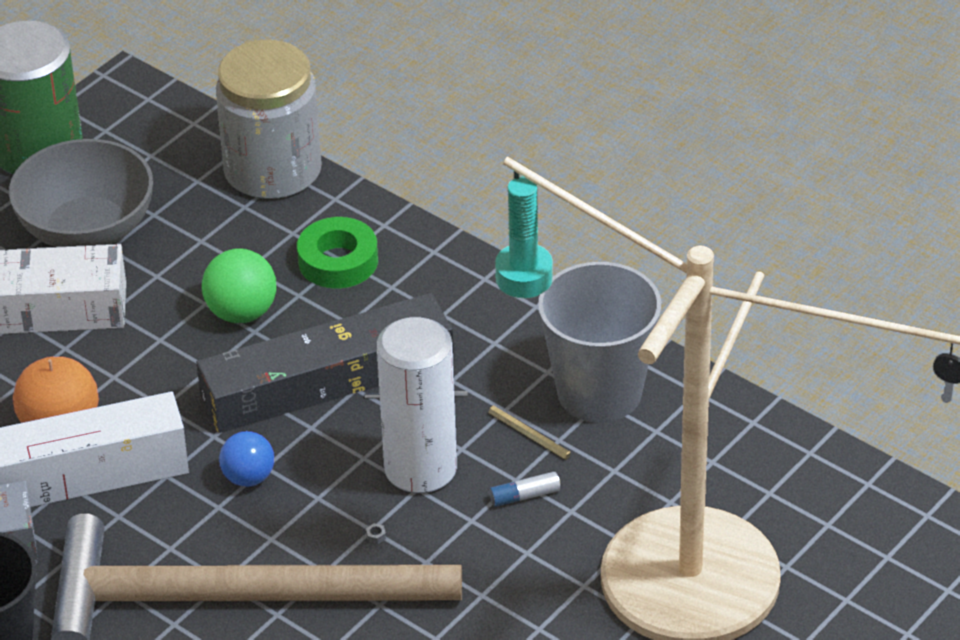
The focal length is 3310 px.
Question: Quick one: depth of the nut at pixel (376, 529) (feet)? Return JSON.
Answer: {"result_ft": 7.8}

Question: Depth to the spot at (126, 411), please. In feet, please. Return JSON.
Answer: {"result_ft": 7.9}

Question: Camera distance of the can at pixel (417, 404) (feet)? Return JSON.
Answer: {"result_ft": 7.7}

Question: Find the depth of the battery at pixel (524, 489). In feet, please. Return JSON.
Answer: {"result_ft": 7.9}

Question: How far from the camera would you say the spot at (383, 161) is (feet)? Return JSON.
Answer: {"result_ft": 13.2}

